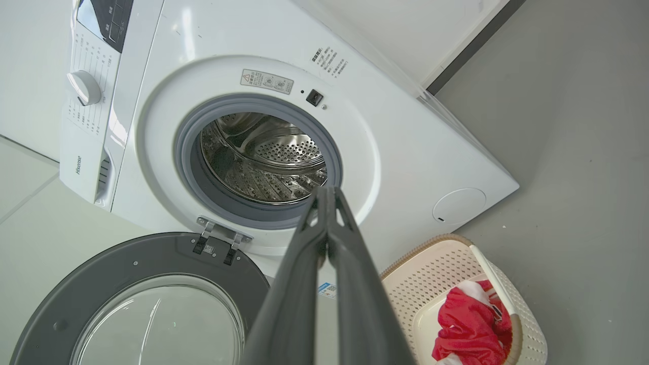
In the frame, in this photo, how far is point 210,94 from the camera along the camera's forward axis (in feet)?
1.393

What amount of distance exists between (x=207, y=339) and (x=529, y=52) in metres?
1.101

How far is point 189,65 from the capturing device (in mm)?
385

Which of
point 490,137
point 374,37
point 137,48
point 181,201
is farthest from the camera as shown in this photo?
point 374,37

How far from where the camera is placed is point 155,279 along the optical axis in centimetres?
50.5

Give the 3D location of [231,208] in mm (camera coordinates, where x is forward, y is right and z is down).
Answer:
(618, -221, 68)

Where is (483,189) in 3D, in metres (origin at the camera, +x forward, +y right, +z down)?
(0.524, 0.343, 0.019)

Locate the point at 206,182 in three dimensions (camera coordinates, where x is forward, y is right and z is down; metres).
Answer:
(0.582, -0.268, 0.005)

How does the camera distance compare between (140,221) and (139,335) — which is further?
(140,221)

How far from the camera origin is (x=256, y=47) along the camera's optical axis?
36.0 centimetres

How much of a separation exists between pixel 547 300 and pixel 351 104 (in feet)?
1.598

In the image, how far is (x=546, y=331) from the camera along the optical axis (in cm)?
40.3

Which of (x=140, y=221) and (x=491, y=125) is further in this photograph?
(x=491, y=125)

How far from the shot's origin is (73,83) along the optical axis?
15.59 inches

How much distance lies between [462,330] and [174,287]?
1.815ft

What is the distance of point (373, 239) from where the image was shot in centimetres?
62.5

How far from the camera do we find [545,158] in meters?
0.532

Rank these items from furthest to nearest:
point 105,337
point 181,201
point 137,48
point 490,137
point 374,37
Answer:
point 374,37 → point 490,137 → point 181,201 → point 105,337 → point 137,48

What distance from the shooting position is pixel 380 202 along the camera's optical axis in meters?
0.545

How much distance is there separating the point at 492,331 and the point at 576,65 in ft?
2.074

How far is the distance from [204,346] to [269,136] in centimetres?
64.3

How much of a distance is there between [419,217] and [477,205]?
0.424 feet

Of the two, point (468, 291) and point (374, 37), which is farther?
point (374, 37)
